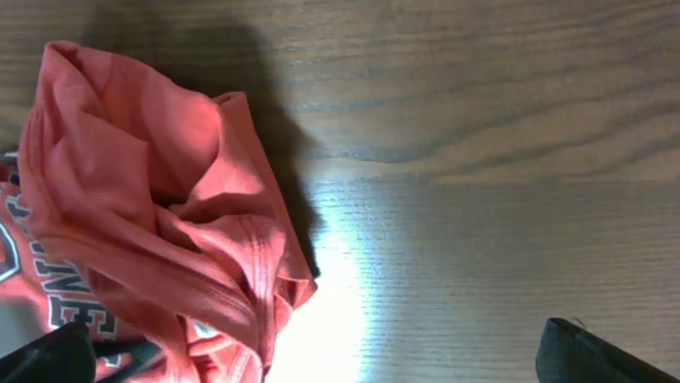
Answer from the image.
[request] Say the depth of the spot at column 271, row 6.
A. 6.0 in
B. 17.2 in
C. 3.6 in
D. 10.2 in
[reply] D
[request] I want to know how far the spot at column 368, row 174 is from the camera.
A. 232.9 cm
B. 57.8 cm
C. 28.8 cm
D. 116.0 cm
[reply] C
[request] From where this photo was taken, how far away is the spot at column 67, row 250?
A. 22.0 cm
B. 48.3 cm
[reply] A
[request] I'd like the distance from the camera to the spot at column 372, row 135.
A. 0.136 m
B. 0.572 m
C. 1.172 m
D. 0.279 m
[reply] D
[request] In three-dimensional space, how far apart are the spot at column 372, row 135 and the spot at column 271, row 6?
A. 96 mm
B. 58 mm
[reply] A
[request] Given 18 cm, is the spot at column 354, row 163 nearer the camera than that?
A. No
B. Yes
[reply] A
